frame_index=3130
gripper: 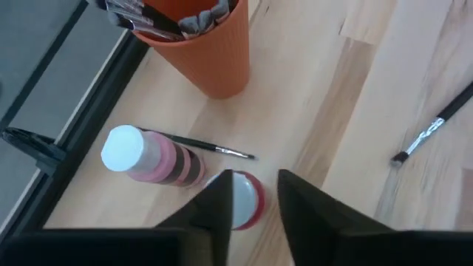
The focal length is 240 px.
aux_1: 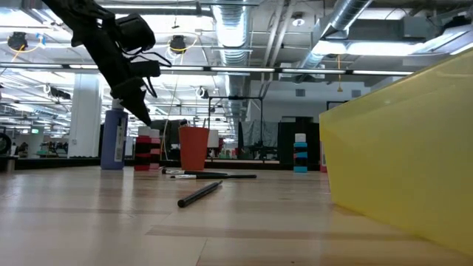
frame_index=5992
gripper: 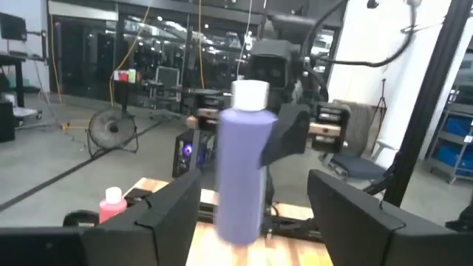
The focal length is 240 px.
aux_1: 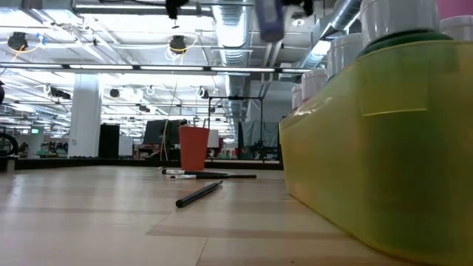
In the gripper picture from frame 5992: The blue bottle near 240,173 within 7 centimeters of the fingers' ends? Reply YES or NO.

NO

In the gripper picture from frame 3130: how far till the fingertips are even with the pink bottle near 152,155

2.8 centimeters

